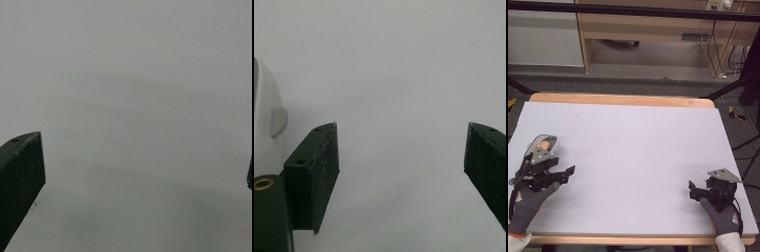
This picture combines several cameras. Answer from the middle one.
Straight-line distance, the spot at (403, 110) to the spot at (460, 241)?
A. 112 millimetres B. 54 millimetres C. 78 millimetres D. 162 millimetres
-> A. 112 millimetres
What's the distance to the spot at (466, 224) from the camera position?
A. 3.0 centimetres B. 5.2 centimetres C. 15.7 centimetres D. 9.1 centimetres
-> C. 15.7 centimetres
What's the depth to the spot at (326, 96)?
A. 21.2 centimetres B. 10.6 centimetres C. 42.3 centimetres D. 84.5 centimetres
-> A. 21.2 centimetres
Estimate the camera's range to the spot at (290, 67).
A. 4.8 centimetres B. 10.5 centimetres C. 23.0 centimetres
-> C. 23.0 centimetres
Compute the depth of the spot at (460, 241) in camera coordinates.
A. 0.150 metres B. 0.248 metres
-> A. 0.150 metres
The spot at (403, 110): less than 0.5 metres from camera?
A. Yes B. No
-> A. Yes
